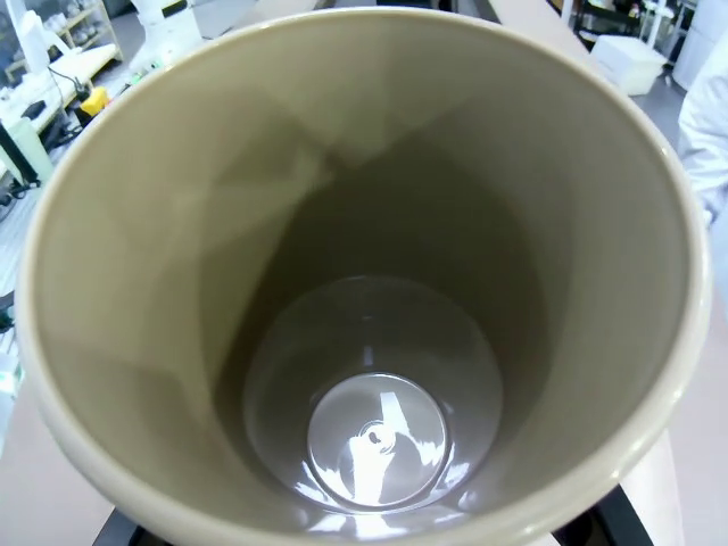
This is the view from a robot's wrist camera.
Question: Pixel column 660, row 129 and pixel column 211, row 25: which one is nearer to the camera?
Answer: pixel column 660, row 129

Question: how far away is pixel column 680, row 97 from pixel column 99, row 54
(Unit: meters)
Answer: 3.199

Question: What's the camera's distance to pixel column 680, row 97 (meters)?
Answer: 2.009

